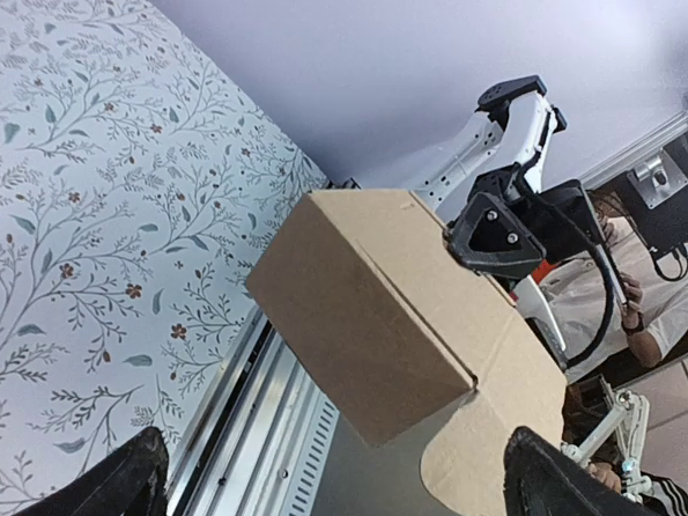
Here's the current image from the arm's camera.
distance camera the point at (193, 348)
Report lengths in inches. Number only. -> 15.2
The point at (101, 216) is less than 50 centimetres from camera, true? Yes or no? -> yes
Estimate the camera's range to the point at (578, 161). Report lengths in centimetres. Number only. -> 67.9
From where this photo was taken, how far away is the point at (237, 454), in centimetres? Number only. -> 35.8
